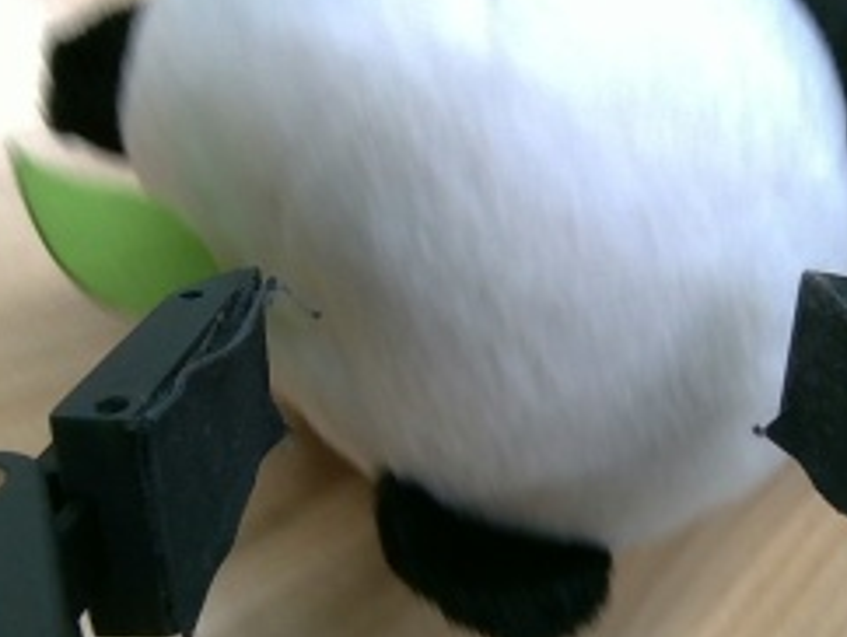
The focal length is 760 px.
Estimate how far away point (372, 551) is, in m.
0.155
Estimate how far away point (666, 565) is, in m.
0.172
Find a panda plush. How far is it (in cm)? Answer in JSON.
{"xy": [537, 110], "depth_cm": 9.9}
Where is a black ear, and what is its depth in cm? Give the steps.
Position in the image: (516, 582)
Endpoints: (383, 538), (598, 613)
Size in the image = √((598 − 383)² + (613 − 538)²) = 228 px
True size ≈ 3.8 cm
Depth = focal length × true size / size in the image = 760 × 3.8 / 228 = 12.7 cm
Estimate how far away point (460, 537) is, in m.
0.127
